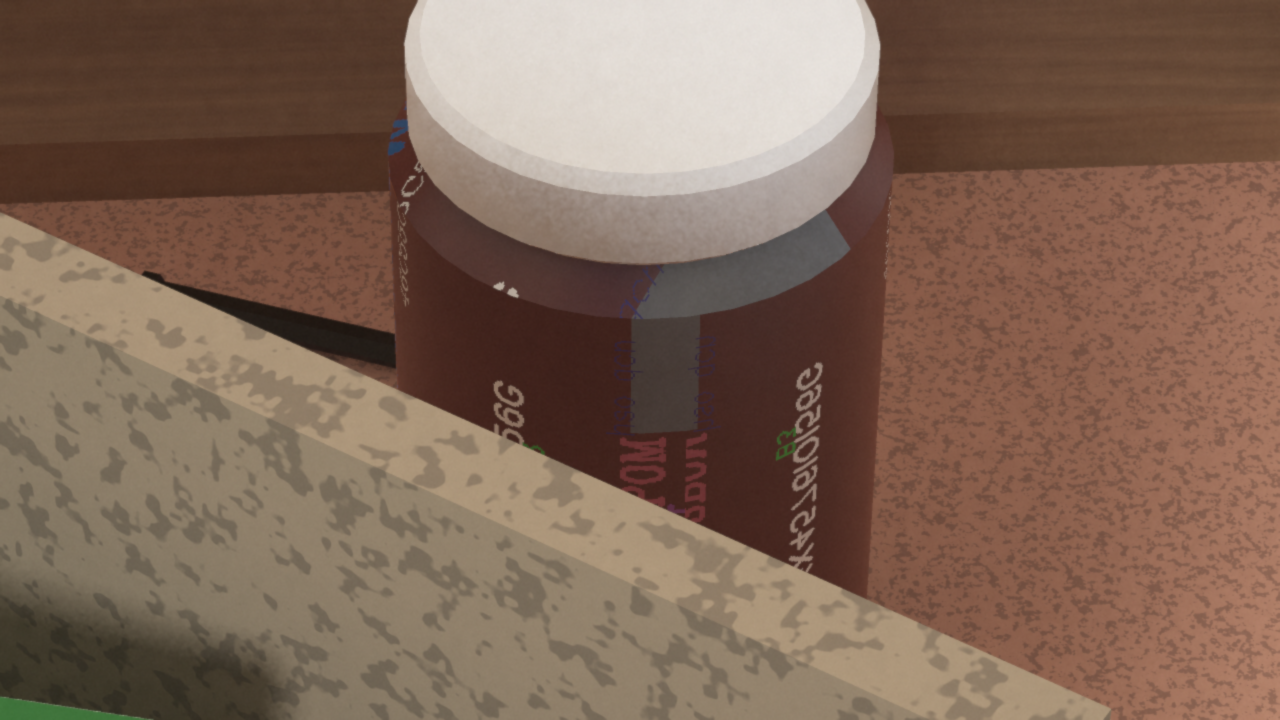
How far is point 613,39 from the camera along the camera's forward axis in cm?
56.5

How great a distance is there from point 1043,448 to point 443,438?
33.2 cm

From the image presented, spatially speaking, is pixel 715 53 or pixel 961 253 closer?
pixel 715 53

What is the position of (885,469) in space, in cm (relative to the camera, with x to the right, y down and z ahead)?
(3.8, 1.7, 67.2)

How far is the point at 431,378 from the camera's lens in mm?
582

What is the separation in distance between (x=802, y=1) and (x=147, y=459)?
220 millimetres

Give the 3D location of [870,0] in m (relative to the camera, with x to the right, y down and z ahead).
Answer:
(0.039, -0.061, 0.740)

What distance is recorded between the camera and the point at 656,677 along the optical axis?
34.7 centimetres

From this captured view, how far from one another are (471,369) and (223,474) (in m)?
0.21

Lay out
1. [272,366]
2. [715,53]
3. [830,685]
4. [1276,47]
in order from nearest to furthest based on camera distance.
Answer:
[830,685] < [272,366] < [715,53] < [1276,47]

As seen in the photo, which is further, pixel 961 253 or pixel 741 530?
pixel 961 253

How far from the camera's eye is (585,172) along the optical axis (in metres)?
0.55

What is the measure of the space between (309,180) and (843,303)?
17.0cm

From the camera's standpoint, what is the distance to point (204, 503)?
1.205ft

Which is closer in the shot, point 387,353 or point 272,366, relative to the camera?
point 272,366

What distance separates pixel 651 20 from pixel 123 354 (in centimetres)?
21.6

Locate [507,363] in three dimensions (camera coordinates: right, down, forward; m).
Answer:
(-0.017, 0.000, 0.566)

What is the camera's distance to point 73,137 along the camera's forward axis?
27.99 inches

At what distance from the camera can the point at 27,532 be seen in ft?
1.26

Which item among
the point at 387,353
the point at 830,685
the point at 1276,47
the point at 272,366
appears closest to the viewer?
the point at 830,685

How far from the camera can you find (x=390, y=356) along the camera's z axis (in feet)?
2.25

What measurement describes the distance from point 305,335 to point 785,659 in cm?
35.9

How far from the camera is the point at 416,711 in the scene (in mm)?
368
